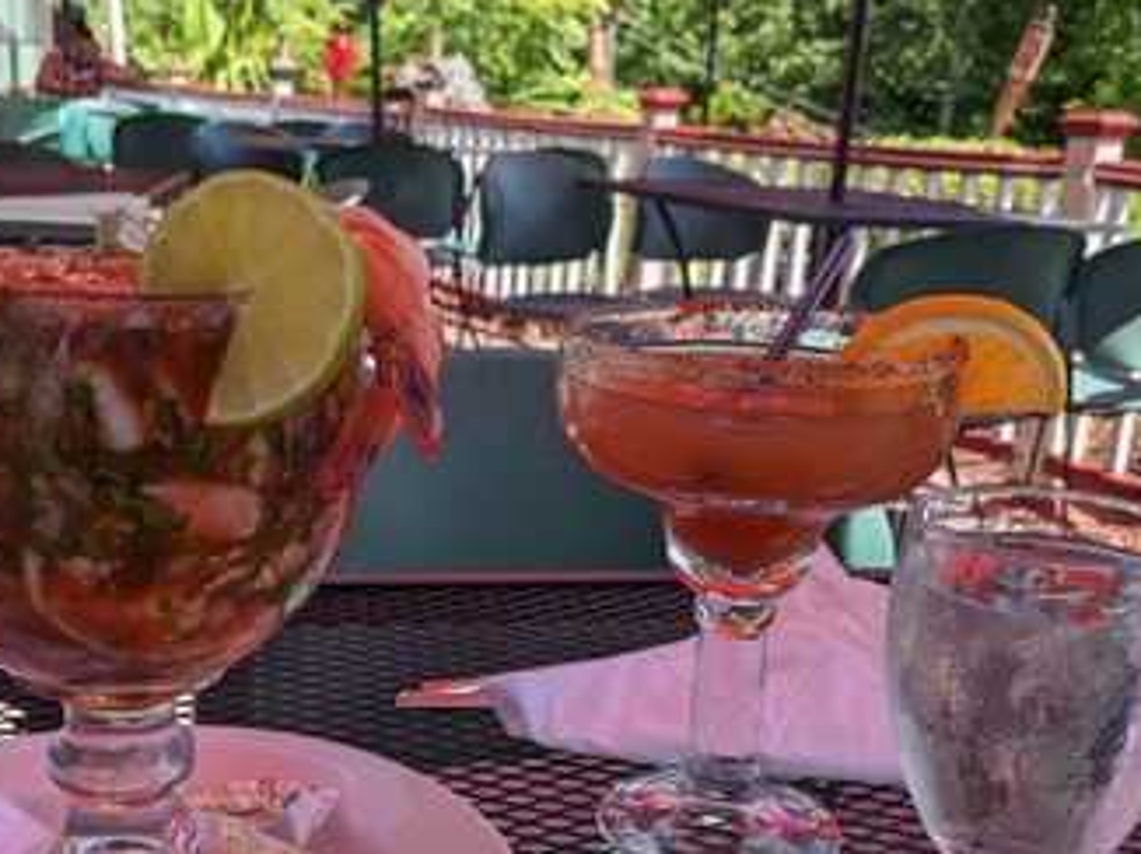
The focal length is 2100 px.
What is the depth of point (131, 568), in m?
0.461
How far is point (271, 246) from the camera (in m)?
0.464
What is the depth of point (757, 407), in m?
0.573
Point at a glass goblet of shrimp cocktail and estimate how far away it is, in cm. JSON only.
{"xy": [131, 533], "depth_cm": 45.7}
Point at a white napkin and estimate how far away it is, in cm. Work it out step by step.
Location: (796, 691)
Edges: (498, 712), (880, 677)
Span in pixels = √((880 − 498)² + (712 − 677)²) = 384 px
True span ≈ 12.1 cm
Distance from the camera = focal length × true span ÷ span in pixels = 2100 × 12.1 ÷ 384 = 66.2 cm
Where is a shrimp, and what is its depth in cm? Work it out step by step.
Location: (390, 351)
Edges: (355, 481), (397, 232)
Span in pixels = √((397 − 355)² + (481 − 232)²) = 253 px
True span ≈ 6.0 cm
Distance from the camera = focal length × true span ÷ span in pixels = 2100 × 6.0 ÷ 253 = 49.8 cm
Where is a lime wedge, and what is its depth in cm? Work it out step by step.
Location: (274, 281)
Edges: (222, 176), (306, 400)
Span in pixels = √((306 − 222)² + (400 − 176)²) = 239 px
True span ≈ 5.3 cm
Distance from the camera = focal length × true span ÷ span in pixels = 2100 × 5.3 ÷ 239 = 46.6 cm
